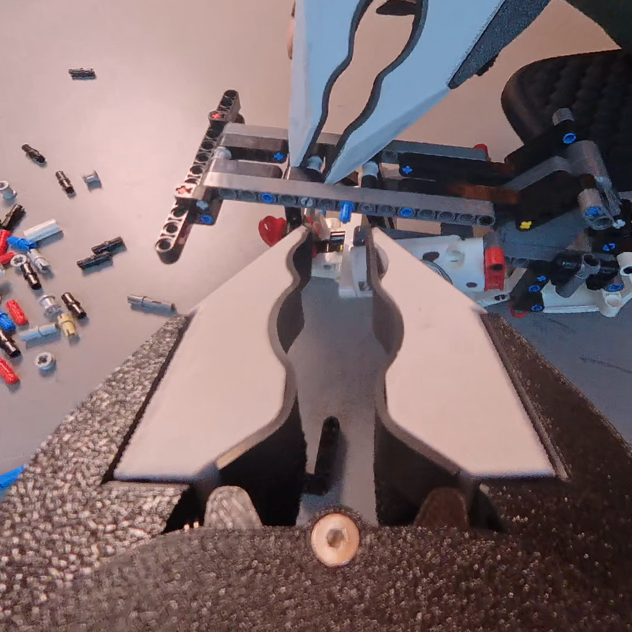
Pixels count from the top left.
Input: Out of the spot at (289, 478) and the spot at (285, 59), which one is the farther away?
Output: spot at (285, 59)
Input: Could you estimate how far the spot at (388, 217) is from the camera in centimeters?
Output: 17.7
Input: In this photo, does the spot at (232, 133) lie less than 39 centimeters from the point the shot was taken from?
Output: Yes.
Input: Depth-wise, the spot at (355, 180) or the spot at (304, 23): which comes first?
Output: spot at (304, 23)
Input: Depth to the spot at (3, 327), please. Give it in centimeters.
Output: 21.5
